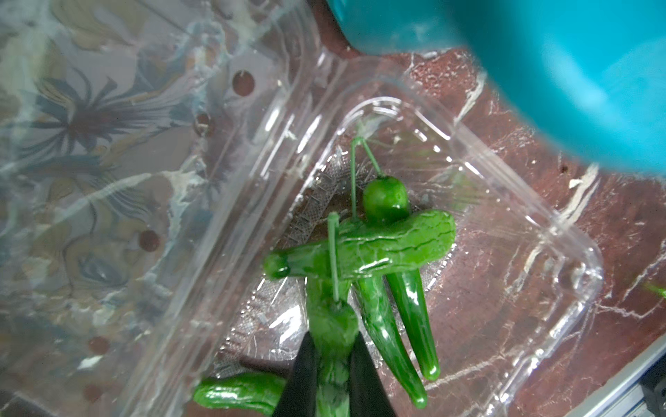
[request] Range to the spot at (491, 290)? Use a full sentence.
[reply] Measured from the camera, the spot at (491, 290) is 161 millimeters away.
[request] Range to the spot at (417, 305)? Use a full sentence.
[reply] Measured from the camera, the spot at (417, 305) is 122 millimeters away.
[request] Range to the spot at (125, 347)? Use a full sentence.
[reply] Measured from the camera, the spot at (125, 347) is 118 millimeters away.
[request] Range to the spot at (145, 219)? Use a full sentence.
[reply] Measured from the camera, the spot at (145, 219) is 108 millimeters away.
